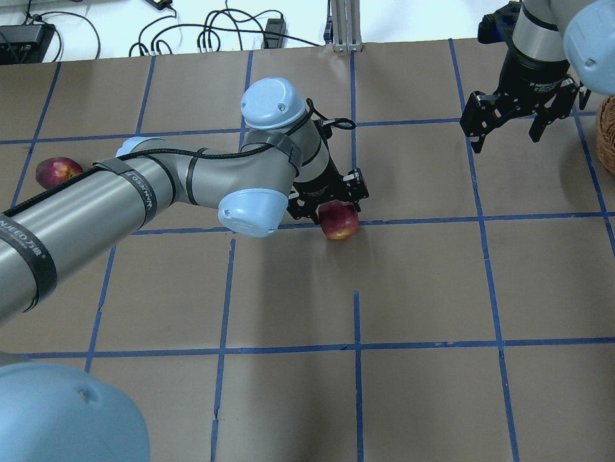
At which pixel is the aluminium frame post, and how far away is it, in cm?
(346, 14), 97.2 cm
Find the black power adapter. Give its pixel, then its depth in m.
(13, 43), 1.228 m
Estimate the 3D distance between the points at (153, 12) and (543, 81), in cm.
118.6
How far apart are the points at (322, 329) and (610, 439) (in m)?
0.50
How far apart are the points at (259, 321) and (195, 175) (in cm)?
35.6
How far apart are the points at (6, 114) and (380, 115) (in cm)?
88.2
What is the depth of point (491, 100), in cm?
58.1
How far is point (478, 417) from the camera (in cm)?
72.8
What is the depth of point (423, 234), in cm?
86.7
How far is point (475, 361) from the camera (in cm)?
76.8
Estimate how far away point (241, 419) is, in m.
0.75
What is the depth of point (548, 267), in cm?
82.6
